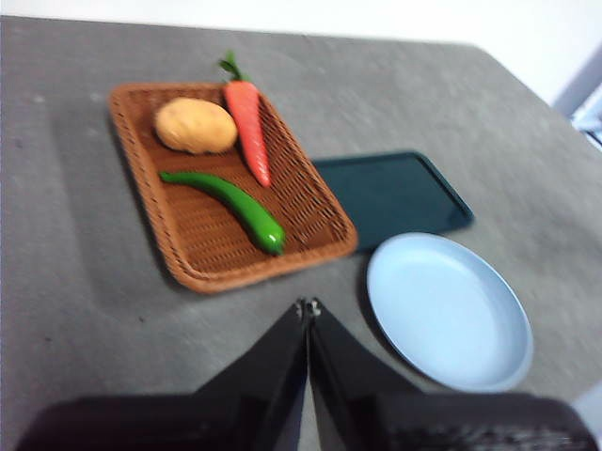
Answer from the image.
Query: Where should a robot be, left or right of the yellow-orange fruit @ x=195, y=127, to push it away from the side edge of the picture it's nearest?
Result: left
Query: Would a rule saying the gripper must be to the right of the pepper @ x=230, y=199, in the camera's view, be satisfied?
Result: yes
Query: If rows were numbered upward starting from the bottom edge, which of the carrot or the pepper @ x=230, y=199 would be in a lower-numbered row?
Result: the pepper
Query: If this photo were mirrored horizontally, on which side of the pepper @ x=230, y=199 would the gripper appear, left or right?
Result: left
